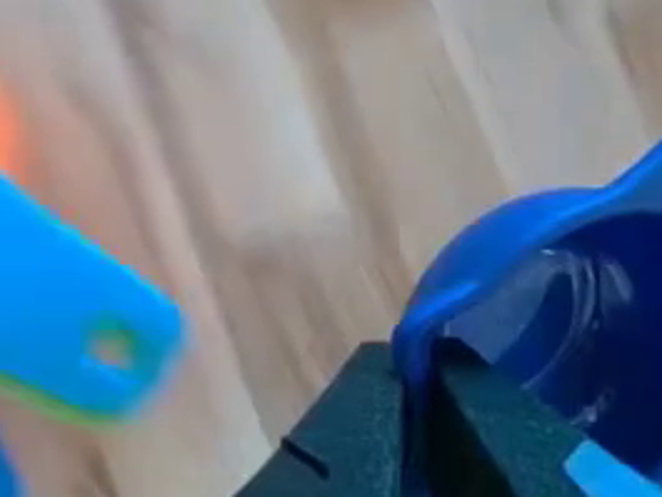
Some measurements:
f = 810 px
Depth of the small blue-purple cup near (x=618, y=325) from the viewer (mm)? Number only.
138
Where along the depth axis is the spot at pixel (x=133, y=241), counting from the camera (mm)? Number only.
231
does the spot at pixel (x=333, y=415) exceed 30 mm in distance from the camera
Yes.
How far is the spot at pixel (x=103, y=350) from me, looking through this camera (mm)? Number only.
166
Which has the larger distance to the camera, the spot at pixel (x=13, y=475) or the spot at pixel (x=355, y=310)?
spot at pixel (x=355, y=310)
